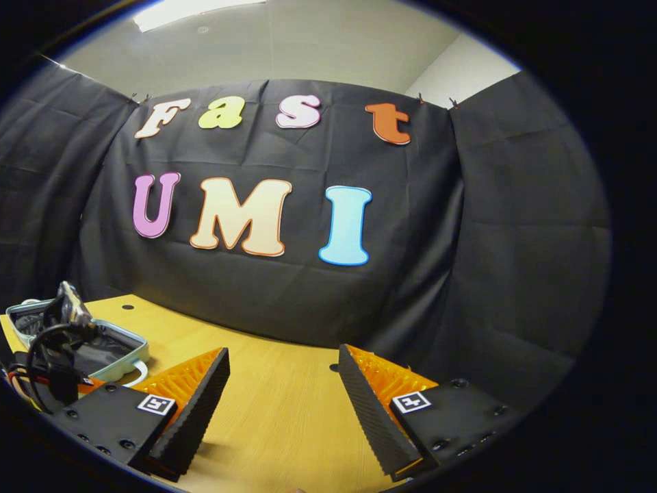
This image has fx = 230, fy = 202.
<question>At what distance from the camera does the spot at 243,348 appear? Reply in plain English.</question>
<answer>Close to 0.59 m.</answer>
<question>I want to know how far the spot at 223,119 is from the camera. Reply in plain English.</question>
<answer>The depth is 0.78 m.</answer>
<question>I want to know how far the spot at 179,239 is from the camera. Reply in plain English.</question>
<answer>I'd say 0.70 m.</answer>
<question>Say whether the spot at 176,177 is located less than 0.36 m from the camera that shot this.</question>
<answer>No.</answer>
